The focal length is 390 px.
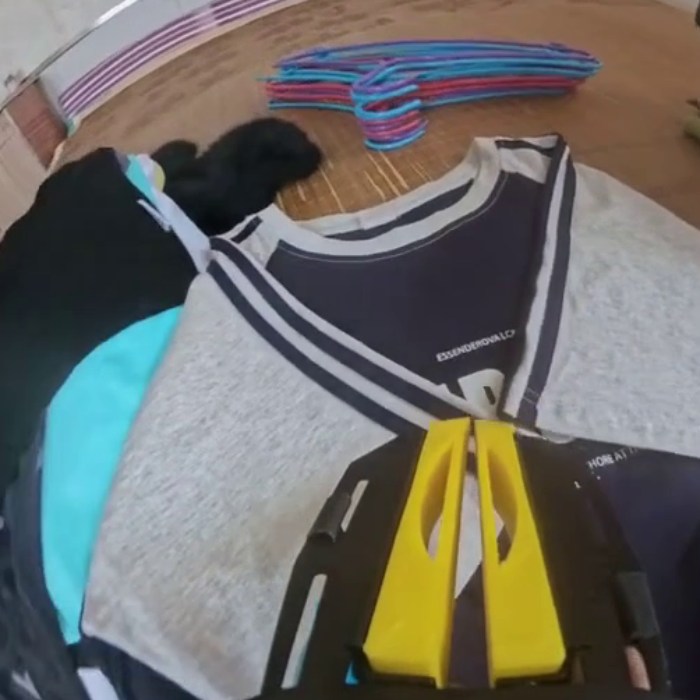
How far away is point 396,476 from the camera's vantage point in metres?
0.10

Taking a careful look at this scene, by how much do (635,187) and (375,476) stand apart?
438mm

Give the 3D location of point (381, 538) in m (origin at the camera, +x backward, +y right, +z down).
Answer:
(-0.078, 0.005, 0.040)

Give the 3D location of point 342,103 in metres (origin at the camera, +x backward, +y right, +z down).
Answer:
(-0.565, -0.036, -0.378)

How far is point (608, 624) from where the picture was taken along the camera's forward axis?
46 millimetres

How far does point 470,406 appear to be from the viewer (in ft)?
0.81

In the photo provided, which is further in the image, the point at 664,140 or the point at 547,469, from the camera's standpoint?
the point at 664,140

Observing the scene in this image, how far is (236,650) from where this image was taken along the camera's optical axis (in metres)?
0.17

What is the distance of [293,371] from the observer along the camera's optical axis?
0.30 metres

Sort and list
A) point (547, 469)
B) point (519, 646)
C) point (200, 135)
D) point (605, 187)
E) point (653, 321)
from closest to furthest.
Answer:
point (519, 646) → point (547, 469) → point (653, 321) → point (605, 187) → point (200, 135)

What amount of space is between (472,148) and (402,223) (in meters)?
0.14

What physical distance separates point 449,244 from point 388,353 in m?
0.12

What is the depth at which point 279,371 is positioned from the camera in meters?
0.31

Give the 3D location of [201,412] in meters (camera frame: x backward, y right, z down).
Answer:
(-0.279, -0.108, 0.040)

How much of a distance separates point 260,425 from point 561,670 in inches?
9.87

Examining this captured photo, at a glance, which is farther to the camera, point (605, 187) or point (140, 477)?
point (605, 187)

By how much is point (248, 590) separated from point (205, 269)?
0.933 ft

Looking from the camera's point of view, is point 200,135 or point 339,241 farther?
point 200,135

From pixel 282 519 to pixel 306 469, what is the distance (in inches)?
1.46

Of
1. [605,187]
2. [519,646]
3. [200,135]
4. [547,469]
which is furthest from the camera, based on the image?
[200,135]

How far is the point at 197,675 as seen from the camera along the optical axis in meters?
0.16

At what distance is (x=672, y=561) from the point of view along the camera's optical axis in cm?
15.1

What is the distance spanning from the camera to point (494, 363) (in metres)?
0.26
